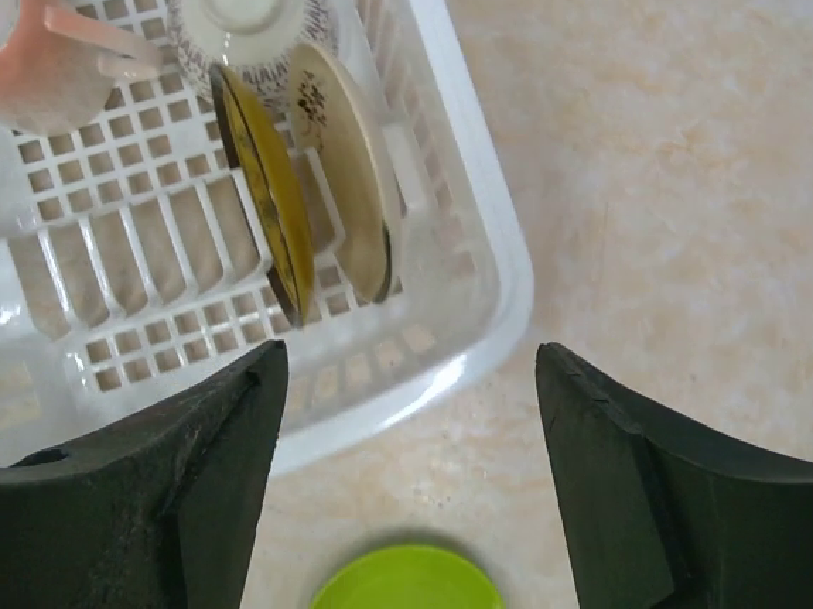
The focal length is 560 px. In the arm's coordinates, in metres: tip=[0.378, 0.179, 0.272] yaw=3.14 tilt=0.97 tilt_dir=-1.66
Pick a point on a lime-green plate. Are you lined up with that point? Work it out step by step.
Lime-green plate: at (400, 577)
Spot straight below the gripper: (371, 333)
Error right in the picture: about 0.023 m
Error up in the picture: about -0.172 m
Picture right, in the arm's axes = (cos(yaw), sin(yaw)) = (cos(3.14), sin(3.14)) = (-1.000, 0.002)
Picture up, in the arm's axes = (-sin(yaw), cos(yaw)) = (-0.002, -1.000)
Move = error right * picture right + error up * picture up = 0.023 * (-1.000, 0.002) + (-0.172) * (-0.002, -1.000) = (-0.023, 0.172) m
New position = tip + move = (0.378, 0.179) + (-0.023, 0.172) = (0.355, 0.351) m
Length of the move = sqrt((-0.023)^2 + 0.172^2) = 0.174 m
Lined up (within 0.02 m)? 0.174 >= 0.02, so no
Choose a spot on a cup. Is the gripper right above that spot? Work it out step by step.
Cup: at (45, 79)
Spot straight below the gripper: (371, 333)
Error right in the picture: about -0.189 m
Error up in the picture: about 0.144 m
Picture right, in the arm's axes = (cos(yaw), sin(yaw)) = (cos(3.14), sin(3.14)) = (-1.000, 0.002)
Picture up, in the arm's axes = (-sin(yaw), cos(yaw)) = (-0.002, -1.000)
Move = error right * picture right + error up * picture up = -0.189 * (-1.000, 0.002) + 0.144 * (-0.002, -1.000) = (0.189, -0.144) m
New position = tip + move = (0.378, 0.179) + (0.189, -0.144) = (0.567, 0.035) m
Length of the move = sqrt(0.189^2 + (-0.144)^2) = 0.238 m
Lined up (within 0.02 m)? 0.238 >= 0.02, so no
